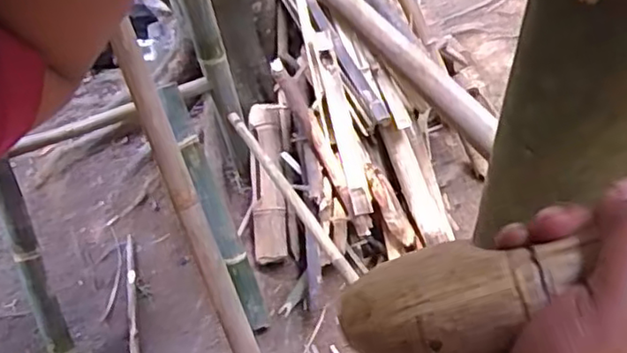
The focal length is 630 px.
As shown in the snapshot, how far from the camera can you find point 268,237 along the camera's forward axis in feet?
5.777

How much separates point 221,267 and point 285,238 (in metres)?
0.659

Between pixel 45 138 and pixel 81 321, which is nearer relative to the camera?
pixel 45 138

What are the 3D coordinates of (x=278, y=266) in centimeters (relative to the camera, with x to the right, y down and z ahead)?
(-9.8, 25.1, 177.3)

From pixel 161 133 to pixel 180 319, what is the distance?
826mm

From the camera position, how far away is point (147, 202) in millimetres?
1993

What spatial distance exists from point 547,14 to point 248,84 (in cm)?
158.7

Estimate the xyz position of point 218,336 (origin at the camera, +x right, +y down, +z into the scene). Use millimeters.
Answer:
(-254, 429, 1696)

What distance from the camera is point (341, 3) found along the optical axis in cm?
69.2

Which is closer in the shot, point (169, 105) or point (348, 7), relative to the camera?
point (348, 7)

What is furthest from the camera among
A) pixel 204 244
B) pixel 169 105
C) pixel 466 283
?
pixel 169 105

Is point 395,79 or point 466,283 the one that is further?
point 395,79

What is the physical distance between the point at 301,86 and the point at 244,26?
9.94 inches

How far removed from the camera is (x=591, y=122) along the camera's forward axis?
355 millimetres

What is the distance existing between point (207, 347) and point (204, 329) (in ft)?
0.169

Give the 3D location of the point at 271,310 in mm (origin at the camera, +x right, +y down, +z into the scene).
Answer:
(-113, 360, 1706)

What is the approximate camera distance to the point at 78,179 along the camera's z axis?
2085 mm

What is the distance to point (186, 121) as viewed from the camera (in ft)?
5.163

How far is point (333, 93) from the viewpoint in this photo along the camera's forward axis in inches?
65.44

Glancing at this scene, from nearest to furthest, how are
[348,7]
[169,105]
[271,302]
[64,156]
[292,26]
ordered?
[348,7] < [169,105] < [271,302] < [292,26] < [64,156]

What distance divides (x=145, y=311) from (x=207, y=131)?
57.8 centimetres

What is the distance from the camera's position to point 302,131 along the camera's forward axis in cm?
171.6

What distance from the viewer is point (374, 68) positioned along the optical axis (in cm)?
166.2
